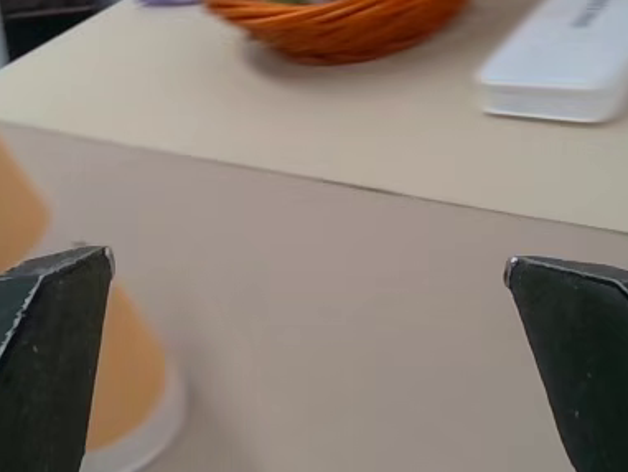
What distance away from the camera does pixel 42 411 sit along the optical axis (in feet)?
0.226

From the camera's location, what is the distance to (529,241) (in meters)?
0.326

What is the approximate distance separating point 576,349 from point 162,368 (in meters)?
0.220

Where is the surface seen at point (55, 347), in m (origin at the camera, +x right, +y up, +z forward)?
(-0.030, -0.013, 0.074)

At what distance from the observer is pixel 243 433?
0.270m

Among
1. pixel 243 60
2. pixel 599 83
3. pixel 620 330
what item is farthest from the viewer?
pixel 243 60

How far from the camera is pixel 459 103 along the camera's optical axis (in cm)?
45.1

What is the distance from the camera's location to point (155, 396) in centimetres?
26.8

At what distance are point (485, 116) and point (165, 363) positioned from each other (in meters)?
0.264

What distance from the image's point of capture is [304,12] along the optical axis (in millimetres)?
485

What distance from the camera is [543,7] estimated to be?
0.475m

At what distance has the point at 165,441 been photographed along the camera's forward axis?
0.893ft

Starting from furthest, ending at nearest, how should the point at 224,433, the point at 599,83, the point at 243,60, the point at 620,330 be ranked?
the point at 243,60, the point at 599,83, the point at 224,433, the point at 620,330

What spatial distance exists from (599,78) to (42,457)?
1.269 feet

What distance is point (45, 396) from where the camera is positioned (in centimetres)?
7.0

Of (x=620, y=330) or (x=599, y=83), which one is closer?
(x=620, y=330)

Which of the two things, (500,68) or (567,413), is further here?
(500,68)

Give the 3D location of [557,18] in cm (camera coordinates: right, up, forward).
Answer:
(16.6, 14.8, 45.9)

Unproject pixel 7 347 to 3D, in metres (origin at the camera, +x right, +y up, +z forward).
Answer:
(-0.030, -0.011, 0.063)

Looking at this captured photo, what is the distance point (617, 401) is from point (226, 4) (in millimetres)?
509

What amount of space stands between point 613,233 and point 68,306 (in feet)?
0.960

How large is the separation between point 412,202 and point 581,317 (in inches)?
11.49

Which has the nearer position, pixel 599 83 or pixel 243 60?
pixel 599 83
